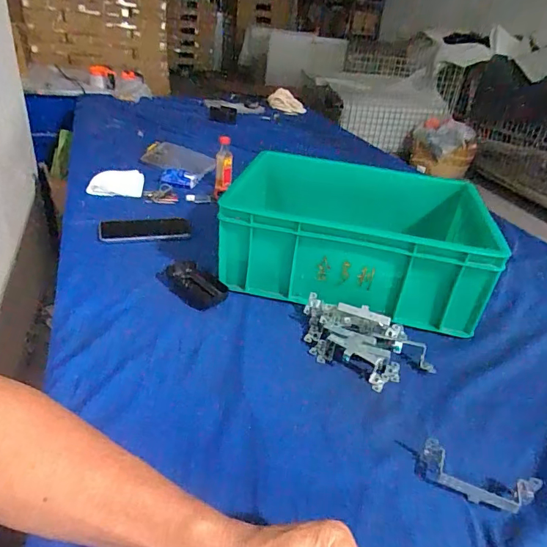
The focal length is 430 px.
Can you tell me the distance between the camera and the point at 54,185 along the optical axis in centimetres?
138.2

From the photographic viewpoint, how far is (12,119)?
1.354 meters

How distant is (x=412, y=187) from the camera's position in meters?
0.824

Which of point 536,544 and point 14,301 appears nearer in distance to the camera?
point 536,544

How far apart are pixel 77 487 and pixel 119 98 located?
1.669m

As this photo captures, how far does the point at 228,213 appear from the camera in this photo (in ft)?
2.002

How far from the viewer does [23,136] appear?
4.807 feet

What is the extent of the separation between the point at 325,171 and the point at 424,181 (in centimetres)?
18.5

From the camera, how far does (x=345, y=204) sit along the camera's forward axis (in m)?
0.878

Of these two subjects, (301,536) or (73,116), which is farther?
(73,116)

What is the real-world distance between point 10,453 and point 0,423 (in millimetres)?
23

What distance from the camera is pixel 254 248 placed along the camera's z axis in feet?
2.086

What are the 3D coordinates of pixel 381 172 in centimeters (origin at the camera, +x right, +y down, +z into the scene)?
(20.5, -19.1, 82.2)

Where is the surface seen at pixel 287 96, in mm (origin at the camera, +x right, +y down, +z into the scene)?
(59, -766, 1877)

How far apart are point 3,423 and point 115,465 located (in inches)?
3.46

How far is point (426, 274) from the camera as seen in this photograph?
1.974 feet

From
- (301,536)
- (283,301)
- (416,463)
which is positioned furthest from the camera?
(283,301)

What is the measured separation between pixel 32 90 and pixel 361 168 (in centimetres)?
139.0

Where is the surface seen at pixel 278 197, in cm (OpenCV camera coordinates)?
(1.1, -15.0, 85.9)

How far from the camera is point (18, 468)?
1.031ft

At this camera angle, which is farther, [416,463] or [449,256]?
[449,256]

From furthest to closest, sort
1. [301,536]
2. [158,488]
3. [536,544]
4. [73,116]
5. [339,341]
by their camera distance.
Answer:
[73,116], [339,341], [536,544], [158,488], [301,536]

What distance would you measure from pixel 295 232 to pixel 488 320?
1.101ft
